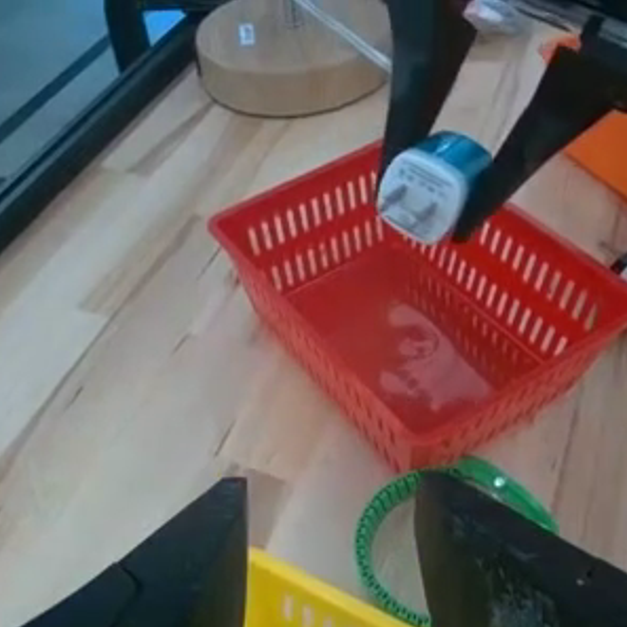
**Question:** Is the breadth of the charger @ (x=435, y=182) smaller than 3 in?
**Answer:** yes

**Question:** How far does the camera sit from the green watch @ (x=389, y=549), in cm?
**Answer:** 26

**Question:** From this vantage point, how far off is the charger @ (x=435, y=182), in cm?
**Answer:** 24

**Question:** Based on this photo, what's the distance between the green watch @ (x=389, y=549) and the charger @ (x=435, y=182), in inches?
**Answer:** 5

